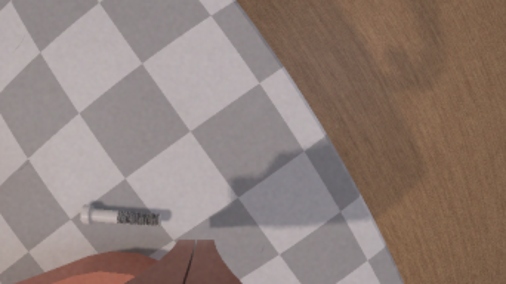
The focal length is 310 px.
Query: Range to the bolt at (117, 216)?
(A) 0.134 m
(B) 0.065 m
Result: (A) 0.134 m
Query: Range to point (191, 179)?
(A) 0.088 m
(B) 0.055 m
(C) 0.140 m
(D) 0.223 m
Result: (C) 0.140 m
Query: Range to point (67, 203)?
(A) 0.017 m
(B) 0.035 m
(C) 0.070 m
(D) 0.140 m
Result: (D) 0.140 m
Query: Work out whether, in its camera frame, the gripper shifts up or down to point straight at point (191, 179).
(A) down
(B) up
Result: (B) up
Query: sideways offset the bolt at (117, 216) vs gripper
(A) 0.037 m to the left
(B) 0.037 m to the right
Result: (A) 0.037 m to the left
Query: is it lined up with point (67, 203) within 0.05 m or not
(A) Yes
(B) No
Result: (B) No
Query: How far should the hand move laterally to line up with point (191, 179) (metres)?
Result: 0.003 m to the left
